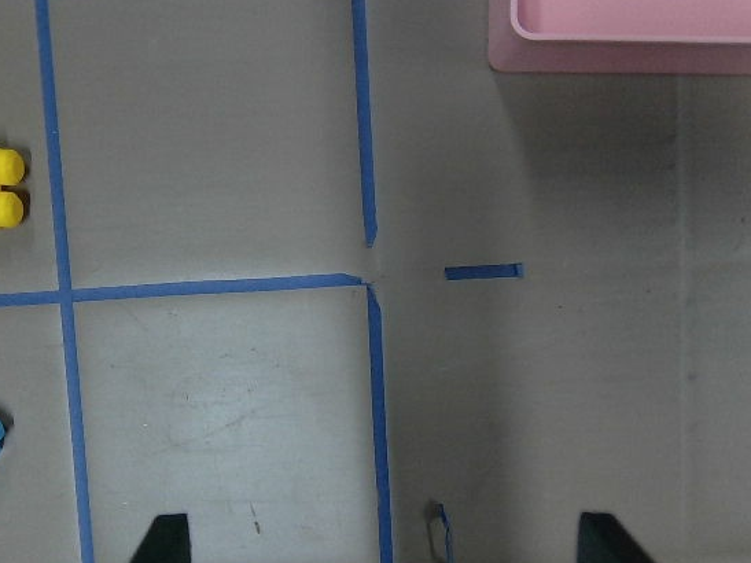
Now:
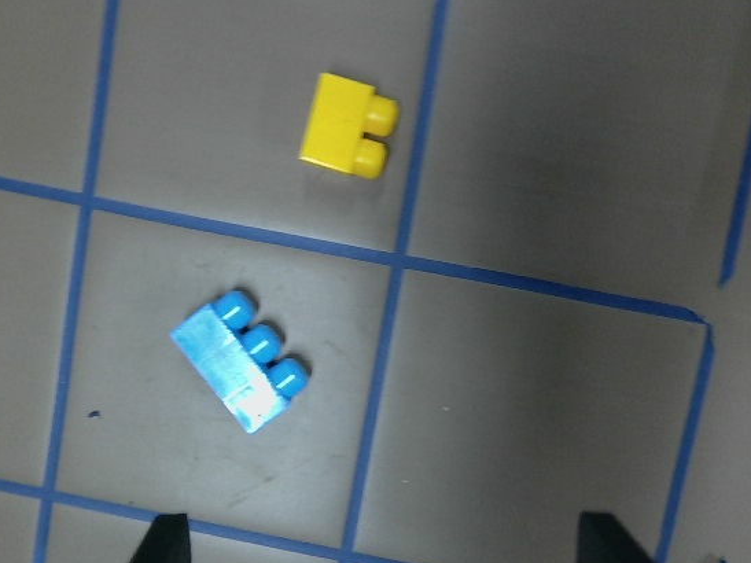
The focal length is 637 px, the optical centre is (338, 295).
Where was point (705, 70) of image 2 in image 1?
[299, 50]
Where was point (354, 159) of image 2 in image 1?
out of view
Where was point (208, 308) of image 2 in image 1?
out of view
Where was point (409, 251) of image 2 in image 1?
[74, 285]
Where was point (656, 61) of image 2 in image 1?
[252, 52]
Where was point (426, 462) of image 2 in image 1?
[145, 481]
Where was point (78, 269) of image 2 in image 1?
out of view
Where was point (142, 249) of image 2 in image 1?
out of view
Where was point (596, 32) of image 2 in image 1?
[189, 40]
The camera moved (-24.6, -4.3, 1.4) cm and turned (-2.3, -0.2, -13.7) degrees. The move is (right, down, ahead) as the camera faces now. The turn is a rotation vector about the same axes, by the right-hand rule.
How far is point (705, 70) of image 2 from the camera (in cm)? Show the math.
In image 1: (299, 50)
Lens distortion: small
Corrected for the turn = (299, 50) rotated by (2.3, 0.2, 13.7) degrees = (364, 18)
Parallax in x = 364 - 705 = -341 px
Pixels from centre = 364 - 338 = 26 px
Depth = (focal length * move right - pixels from centre * move ahead) / parallax = (637 * (-24.6) - 26 * 1.4) / (-341) = (-15670.2 - 36.4) / (-341) = -15706.6 / (-341) = 46.1 cm
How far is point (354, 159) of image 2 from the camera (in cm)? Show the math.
In image 1: out of view, so can't triangulate
Depth by eye ≈ 44.6 cm
